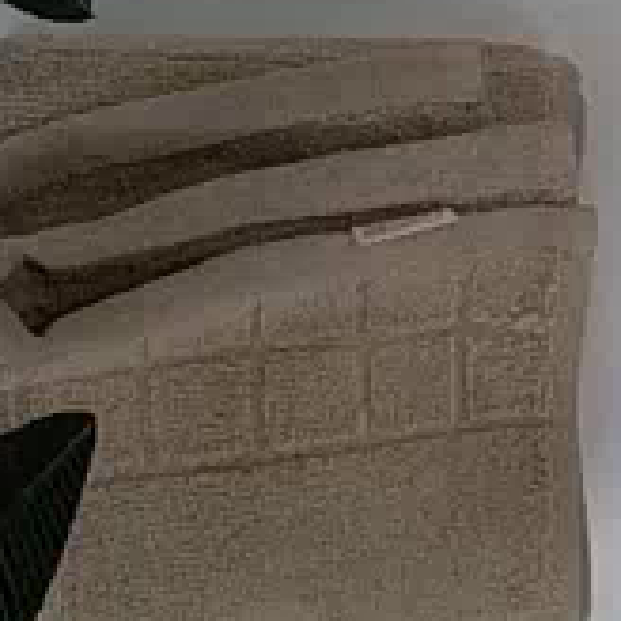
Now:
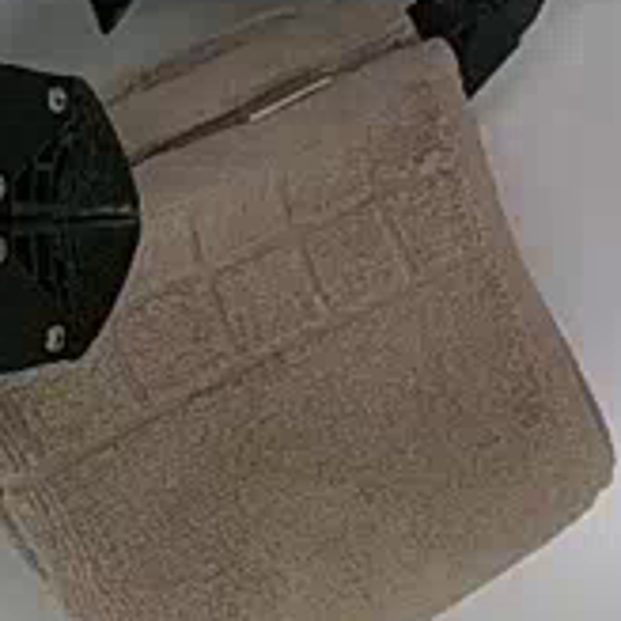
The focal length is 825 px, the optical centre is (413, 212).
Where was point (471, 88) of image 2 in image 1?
moved
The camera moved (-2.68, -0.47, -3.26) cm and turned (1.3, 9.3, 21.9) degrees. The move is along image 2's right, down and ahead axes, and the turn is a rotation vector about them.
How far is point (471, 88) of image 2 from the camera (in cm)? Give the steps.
In image 1: it moved, so can't triangulate
Estimated depth ≈ 28.2 cm
